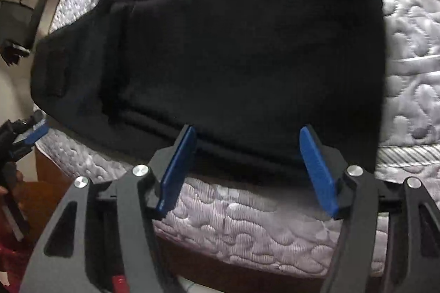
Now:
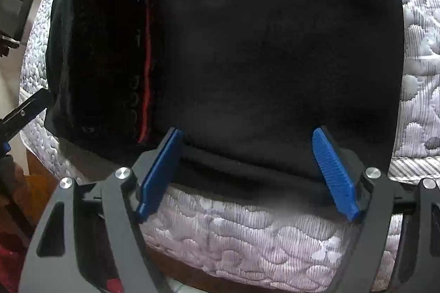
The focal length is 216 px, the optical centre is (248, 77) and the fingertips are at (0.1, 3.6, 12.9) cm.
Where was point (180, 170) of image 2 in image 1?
[198, 162]
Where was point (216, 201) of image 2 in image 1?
[231, 188]
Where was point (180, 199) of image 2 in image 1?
[199, 188]
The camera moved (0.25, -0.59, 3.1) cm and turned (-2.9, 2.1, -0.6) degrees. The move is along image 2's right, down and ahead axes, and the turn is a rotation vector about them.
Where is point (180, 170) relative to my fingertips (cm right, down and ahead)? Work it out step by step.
Match in image 1: (198, 162)
Lens distortion: too large to triangulate
Estimated depth ≈ 14.1 cm
Right of the camera ≈ -5.0 cm
Down from the camera ≈ 6.8 cm
From the fingertips = (right, down, depth) - fingertips = (-5.0, 6.8, 14.1) - (0.1, 3.6, 12.9) = (-5.1, 3.2, 1.2) cm
Between the fingers? no
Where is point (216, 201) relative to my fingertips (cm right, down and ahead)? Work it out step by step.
Match in image 1: (231, 188)
Lens distortion: too large to triangulate
Estimated depth ≈ 13.5 cm
Right of the camera ≈ -2.3 cm
Down from the camera ≈ 8.9 cm
From the fingertips = (right, down, depth) - fingertips = (-2.3, 8.9, 13.5) - (0.1, 3.6, 12.9) = (-2.4, 5.3, 0.6) cm
Between the fingers? no
